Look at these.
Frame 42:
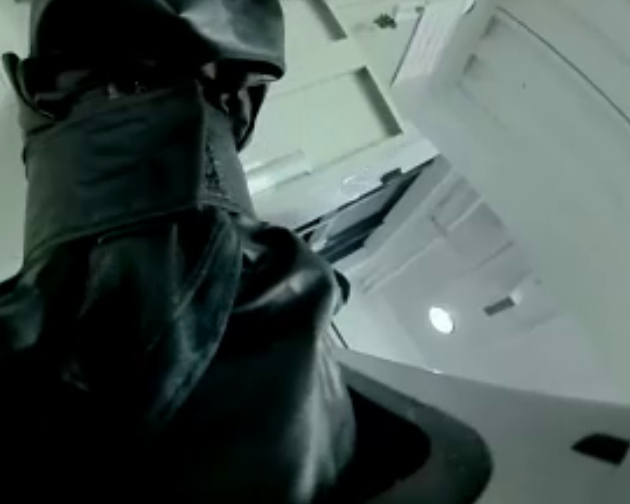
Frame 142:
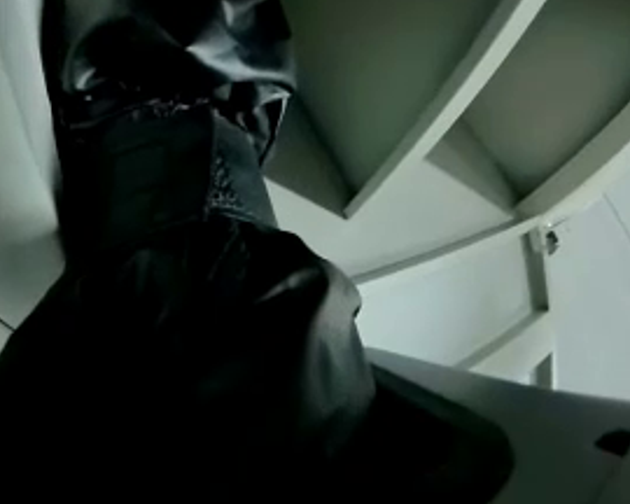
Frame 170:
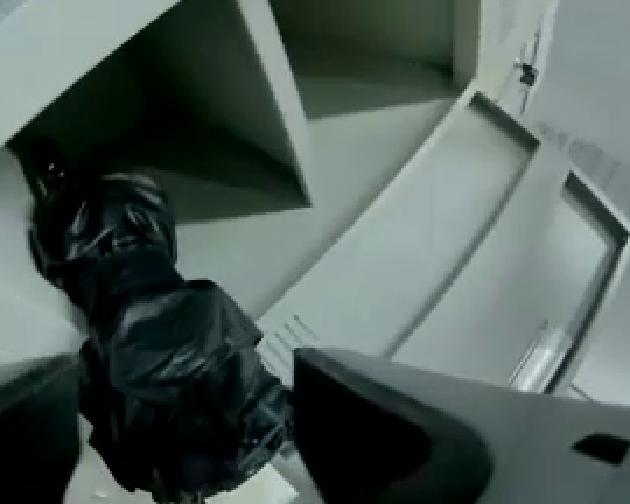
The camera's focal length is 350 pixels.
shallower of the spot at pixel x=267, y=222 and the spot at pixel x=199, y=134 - The spot at pixel x=267, y=222
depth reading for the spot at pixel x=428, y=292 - 32.9 centimetres
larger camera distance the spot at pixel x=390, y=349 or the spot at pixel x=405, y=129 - The spot at pixel x=405, y=129
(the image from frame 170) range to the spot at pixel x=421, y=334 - 31.7 centimetres
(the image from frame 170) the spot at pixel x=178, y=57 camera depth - 30.5 centimetres
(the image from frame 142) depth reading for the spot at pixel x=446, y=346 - 31.1 centimetres
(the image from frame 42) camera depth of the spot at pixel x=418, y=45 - 73.0 centimetres
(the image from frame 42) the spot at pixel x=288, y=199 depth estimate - 37.7 centimetres
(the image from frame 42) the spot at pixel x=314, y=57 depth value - 41.2 centimetres
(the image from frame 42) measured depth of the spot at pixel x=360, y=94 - 45.1 centimetres
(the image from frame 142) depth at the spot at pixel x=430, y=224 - 32.6 centimetres
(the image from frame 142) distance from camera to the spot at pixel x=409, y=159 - 22.3 centimetres
